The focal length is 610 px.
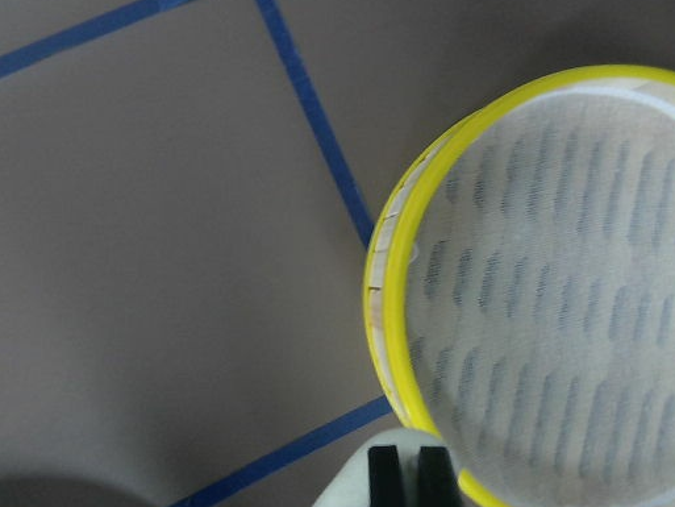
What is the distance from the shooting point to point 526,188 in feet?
0.981

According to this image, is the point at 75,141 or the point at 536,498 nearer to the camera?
the point at 536,498

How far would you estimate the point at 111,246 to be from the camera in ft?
1.032

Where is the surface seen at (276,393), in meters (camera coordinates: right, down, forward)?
(-0.032, 0.074, 0.321)

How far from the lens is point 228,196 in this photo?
1.050 feet

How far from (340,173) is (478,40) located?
10.6 cm

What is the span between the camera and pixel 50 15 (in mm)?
313

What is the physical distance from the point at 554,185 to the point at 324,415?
6.62 inches

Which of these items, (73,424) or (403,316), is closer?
(403,316)

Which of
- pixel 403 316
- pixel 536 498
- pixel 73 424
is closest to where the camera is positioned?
pixel 403 316

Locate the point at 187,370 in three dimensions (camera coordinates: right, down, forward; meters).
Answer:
(-0.077, 0.061, 0.317)

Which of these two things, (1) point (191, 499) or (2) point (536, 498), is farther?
(1) point (191, 499)

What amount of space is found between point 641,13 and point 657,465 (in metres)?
0.247

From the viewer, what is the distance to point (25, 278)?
31.1 cm

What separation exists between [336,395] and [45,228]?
0.171 metres

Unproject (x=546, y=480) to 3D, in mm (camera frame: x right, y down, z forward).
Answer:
(102, 110, 290)

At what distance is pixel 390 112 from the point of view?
328mm

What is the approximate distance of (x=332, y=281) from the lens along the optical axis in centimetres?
32.4

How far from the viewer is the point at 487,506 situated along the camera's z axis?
259mm

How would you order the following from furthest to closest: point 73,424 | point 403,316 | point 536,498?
point 73,424 > point 536,498 > point 403,316

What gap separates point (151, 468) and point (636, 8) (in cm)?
36.5

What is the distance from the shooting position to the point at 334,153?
1.067ft

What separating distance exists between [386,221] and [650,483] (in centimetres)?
18.3
